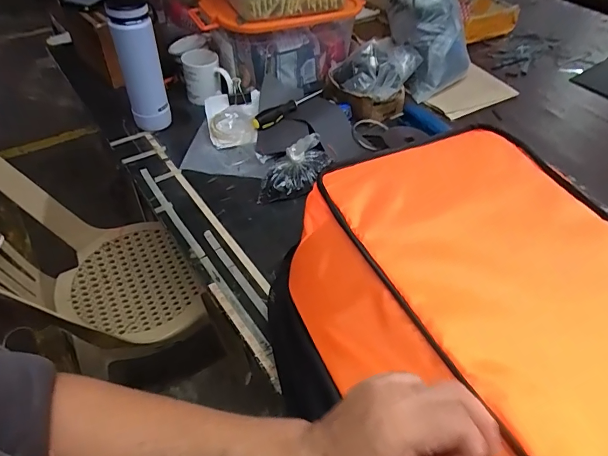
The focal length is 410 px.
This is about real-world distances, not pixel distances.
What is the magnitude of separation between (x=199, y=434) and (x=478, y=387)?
0.742ft

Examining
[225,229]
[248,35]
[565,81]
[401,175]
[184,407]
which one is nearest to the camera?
[184,407]

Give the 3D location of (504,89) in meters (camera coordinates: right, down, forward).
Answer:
(0.476, -0.329, 0.975)

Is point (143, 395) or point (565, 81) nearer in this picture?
point (143, 395)

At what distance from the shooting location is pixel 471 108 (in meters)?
0.943

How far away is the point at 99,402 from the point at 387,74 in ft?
2.489

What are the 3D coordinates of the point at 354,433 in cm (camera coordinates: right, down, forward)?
(3.4, 14.0, 28.1)

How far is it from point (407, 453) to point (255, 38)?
791 mm

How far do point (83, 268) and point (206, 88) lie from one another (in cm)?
54.3

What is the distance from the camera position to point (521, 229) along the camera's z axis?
0.465 metres

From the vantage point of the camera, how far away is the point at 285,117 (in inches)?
34.23

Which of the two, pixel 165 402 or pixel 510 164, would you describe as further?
pixel 510 164

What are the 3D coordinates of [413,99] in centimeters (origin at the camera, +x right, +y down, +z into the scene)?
(25.2, -29.5, 94.3)

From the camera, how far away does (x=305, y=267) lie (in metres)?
0.467

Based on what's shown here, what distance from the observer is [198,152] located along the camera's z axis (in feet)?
2.747

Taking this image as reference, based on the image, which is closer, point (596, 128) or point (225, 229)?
point (225, 229)

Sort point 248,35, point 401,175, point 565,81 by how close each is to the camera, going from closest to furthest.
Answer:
point 401,175 < point 248,35 < point 565,81

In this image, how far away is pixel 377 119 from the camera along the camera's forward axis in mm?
920

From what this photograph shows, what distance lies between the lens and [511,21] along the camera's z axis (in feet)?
3.878

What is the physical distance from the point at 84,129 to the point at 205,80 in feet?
5.173

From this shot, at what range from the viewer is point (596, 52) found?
1145 millimetres

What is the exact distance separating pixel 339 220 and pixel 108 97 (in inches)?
30.44

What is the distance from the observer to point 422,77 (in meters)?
0.934
